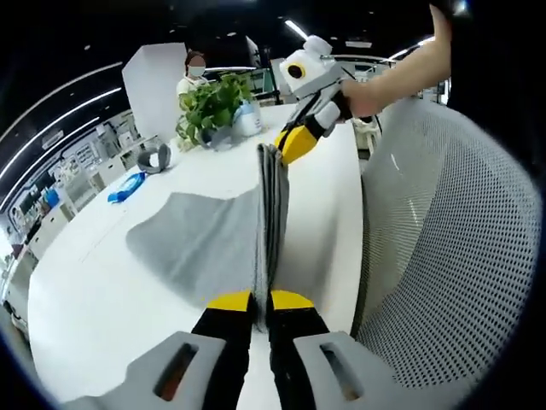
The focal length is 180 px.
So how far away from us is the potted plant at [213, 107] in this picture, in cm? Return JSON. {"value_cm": 62.6}
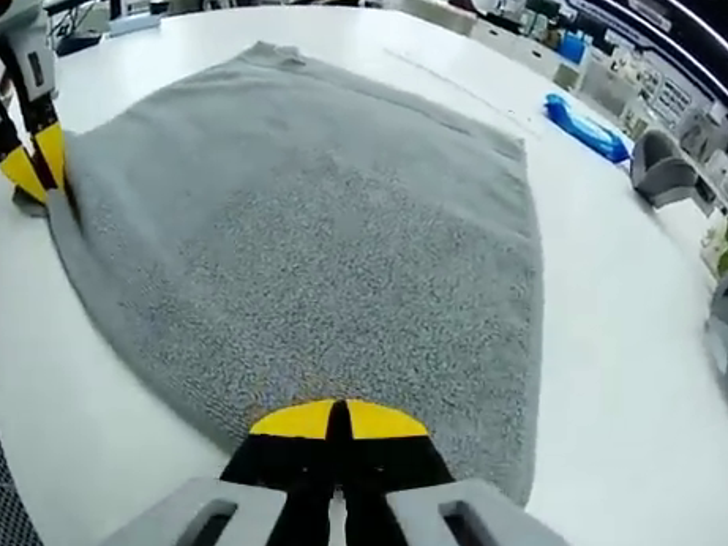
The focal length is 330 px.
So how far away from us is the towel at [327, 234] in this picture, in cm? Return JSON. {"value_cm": 17.7}
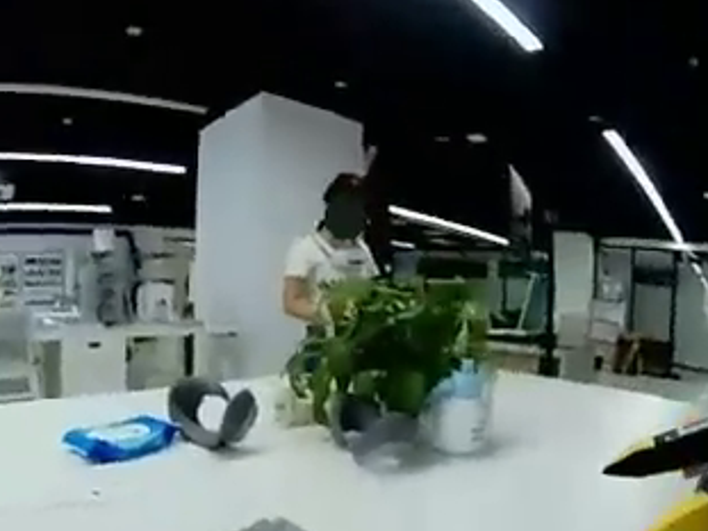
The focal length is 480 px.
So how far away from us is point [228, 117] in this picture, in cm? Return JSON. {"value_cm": 409.4}
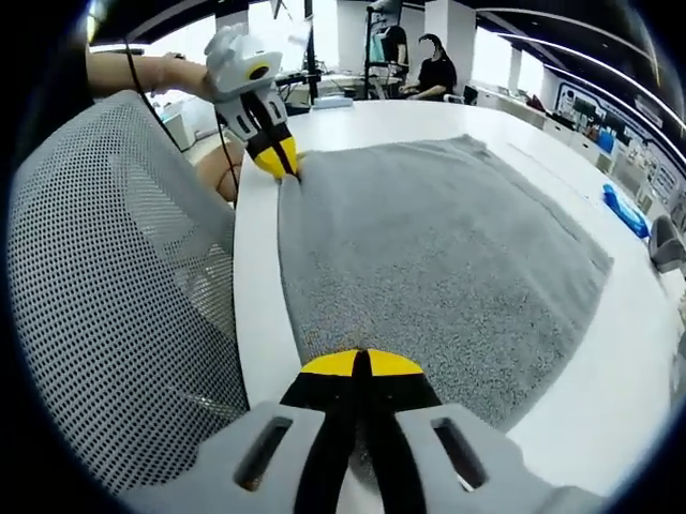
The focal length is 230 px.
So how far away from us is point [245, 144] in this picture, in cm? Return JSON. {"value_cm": 21.5}
